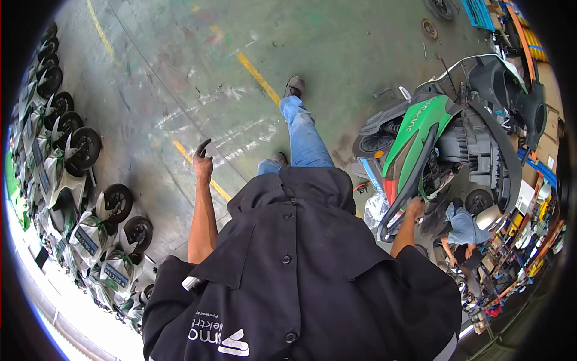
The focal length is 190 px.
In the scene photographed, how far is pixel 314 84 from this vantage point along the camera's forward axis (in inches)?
46.89

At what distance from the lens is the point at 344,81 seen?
1192mm

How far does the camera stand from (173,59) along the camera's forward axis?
0.982m

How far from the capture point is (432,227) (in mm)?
1531

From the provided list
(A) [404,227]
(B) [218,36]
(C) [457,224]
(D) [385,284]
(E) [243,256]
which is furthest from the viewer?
(C) [457,224]

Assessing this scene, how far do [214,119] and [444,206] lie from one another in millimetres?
2376

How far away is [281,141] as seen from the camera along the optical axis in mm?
1346

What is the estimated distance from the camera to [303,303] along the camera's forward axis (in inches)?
6.48

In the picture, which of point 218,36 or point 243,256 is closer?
point 243,256

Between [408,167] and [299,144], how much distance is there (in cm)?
44.7

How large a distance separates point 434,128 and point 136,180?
91.37 inches

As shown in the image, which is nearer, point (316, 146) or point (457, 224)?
point (316, 146)

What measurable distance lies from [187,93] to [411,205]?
4.977ft

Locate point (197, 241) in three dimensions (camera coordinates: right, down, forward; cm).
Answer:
(-21.5, 14.5, 38.1)

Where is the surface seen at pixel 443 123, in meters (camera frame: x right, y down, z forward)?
(0.694, -0.250, 0.589)

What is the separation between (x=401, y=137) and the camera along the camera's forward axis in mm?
719

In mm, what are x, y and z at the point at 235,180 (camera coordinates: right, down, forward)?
(-433, 10, 1454)

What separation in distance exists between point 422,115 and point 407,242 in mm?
604

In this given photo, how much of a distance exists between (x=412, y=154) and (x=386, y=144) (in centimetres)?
42.4

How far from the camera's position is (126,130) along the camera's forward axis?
1.155m

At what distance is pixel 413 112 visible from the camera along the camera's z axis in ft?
2.375

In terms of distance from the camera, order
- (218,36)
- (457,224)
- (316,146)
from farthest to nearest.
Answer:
1. (457,224)
2. (218,36)
3. (316,146)
